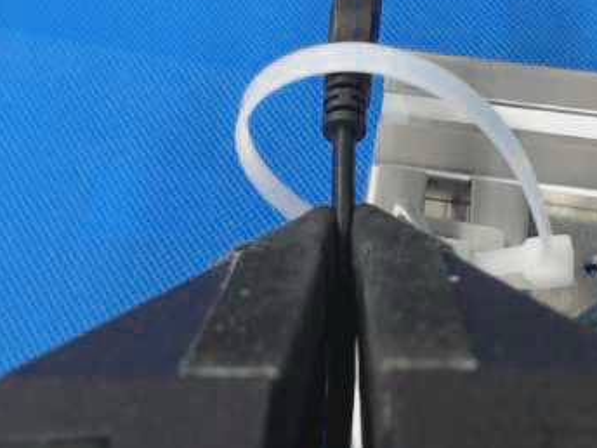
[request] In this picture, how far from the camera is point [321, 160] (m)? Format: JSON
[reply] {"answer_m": 0.234}
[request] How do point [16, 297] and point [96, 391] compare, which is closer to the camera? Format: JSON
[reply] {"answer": "point [96, 391]"}
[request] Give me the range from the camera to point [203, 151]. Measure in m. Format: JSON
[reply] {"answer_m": 0.236}
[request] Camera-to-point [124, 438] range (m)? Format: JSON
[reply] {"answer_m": 0.083}
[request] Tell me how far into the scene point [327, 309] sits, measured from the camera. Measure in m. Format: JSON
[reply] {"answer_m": 0.139}
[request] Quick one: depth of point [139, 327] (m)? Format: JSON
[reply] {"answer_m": 0.105}
